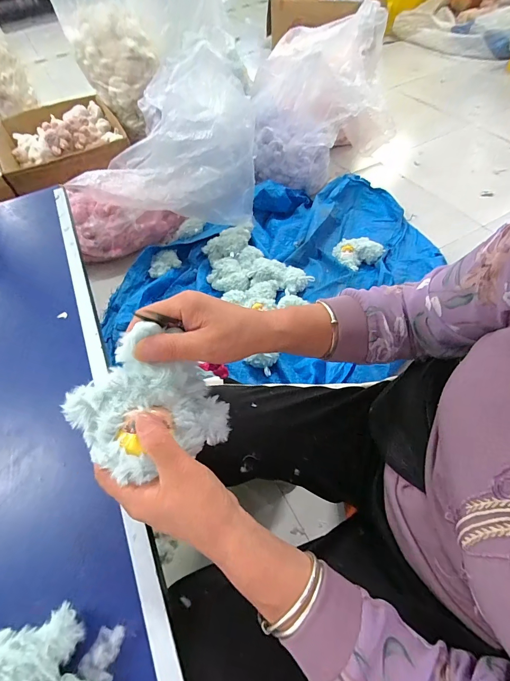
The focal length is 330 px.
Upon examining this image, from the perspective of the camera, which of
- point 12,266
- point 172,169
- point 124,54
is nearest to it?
point 12,266

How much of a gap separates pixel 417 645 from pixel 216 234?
1214 mm

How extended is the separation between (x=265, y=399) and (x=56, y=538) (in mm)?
272

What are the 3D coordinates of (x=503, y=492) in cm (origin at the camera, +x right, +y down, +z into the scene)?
(17.4, 10.6, 22.8)

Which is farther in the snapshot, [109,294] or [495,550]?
[109,294]

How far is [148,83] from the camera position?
1329 mm

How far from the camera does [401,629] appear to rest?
270mm

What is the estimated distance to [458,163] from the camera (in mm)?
1513

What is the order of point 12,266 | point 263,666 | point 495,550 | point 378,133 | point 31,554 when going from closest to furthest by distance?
point 495,550 → point 263,666 → point 31,554 → point 12,266 → point 378,133

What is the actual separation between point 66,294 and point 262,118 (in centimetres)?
112.1

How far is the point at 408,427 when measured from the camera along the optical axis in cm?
39.9

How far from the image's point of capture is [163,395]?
0.915 ft

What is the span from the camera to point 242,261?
3.941ft

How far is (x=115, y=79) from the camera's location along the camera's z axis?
4.232ft

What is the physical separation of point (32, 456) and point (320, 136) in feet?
4.912

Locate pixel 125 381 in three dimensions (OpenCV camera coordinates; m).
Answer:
(-0.109, 0.034, 0.274)

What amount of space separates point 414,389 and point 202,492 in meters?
0.292

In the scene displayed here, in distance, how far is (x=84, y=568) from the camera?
0.306 meters

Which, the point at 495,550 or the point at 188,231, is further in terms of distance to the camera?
the point at 188,231

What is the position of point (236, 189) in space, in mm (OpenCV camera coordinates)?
(-65, -534, 1154)

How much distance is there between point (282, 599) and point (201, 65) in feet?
4.147

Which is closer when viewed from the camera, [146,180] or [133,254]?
[146,180]

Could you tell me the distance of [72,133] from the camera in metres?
1.283
